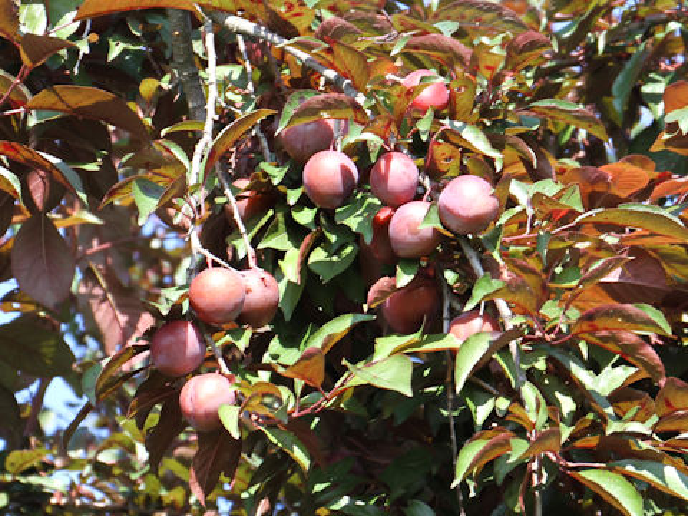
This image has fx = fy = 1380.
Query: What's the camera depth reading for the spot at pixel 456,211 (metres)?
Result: 0.865 m.
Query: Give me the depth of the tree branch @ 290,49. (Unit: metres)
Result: 0.998 m.
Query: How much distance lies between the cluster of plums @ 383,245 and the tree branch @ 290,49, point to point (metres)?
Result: 0.169 m.
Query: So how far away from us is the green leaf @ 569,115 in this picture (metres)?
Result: 1.006 m.
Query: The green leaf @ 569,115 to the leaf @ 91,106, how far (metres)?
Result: 0.345 m.
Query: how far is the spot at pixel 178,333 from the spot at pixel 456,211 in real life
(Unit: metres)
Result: 0.193 m.
